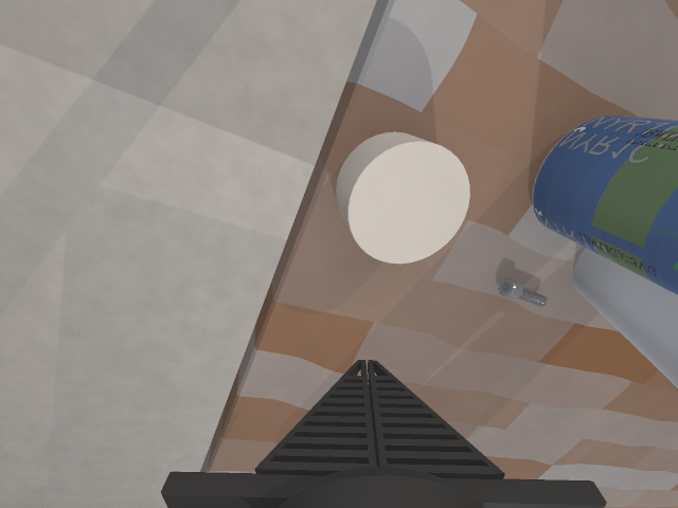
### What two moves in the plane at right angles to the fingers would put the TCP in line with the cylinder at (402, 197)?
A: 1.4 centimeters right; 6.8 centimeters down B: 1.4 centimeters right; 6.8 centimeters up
B: 1.4 centimeters right; 6.8 centimeters up

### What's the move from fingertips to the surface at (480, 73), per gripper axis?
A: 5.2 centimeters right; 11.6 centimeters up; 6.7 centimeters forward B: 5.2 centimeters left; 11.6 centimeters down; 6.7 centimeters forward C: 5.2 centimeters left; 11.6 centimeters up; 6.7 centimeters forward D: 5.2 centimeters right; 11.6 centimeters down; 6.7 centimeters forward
A: 5.2 centimeters right; 11.6 centimeters up; 6.7 centimeters forward

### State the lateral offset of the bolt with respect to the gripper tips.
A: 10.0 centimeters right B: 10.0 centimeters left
A: 10.0 centimeters right

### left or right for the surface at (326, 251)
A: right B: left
B: left

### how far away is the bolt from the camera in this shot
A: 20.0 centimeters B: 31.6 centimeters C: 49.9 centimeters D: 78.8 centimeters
A: 20.0 centimeters

